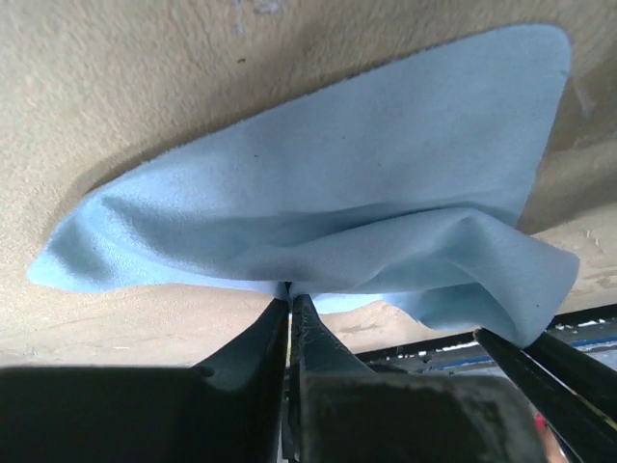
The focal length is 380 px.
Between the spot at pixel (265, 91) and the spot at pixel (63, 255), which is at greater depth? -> The spot at pixel (63, 255)
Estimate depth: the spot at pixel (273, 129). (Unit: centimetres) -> 6.7 centimetres
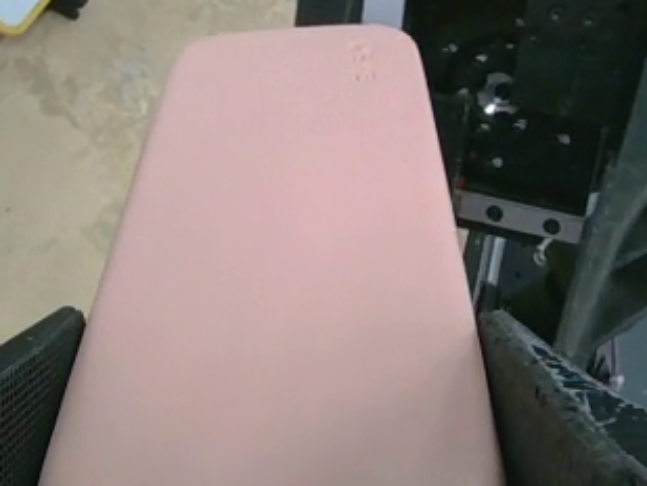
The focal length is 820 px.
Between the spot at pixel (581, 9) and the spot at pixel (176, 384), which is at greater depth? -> The spot at pixel (581, 9)
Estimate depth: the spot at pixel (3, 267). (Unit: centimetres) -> 53.8 centimetres
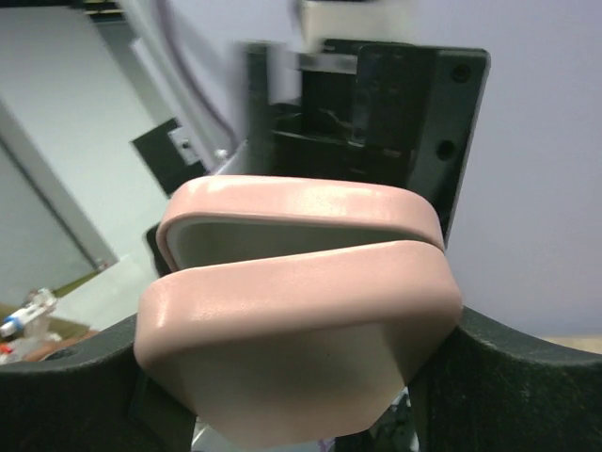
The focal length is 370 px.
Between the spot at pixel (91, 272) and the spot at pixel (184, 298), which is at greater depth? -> The spot at pixel (91, 272)
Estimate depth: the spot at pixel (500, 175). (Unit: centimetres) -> 51.9 centimetres
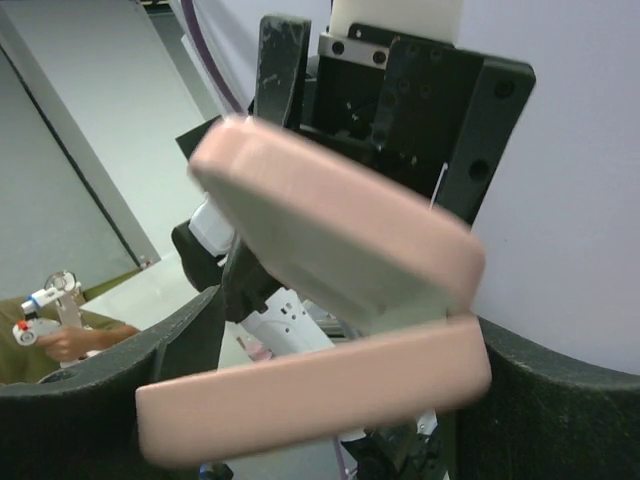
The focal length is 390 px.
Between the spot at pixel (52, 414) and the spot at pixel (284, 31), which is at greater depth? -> The spot at pixel (284, 31)
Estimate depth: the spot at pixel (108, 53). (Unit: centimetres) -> 220.3 centimetres
